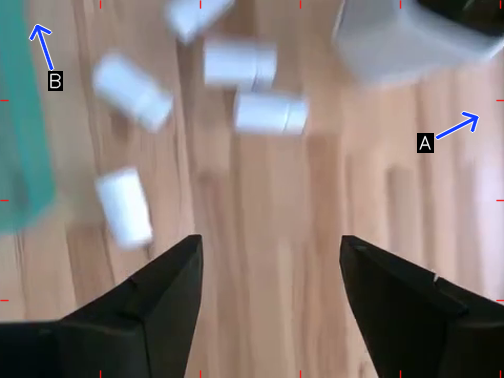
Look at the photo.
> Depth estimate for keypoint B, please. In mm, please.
329 millimetres
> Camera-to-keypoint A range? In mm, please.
412 millimetres
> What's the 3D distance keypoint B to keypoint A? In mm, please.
495 millimetres
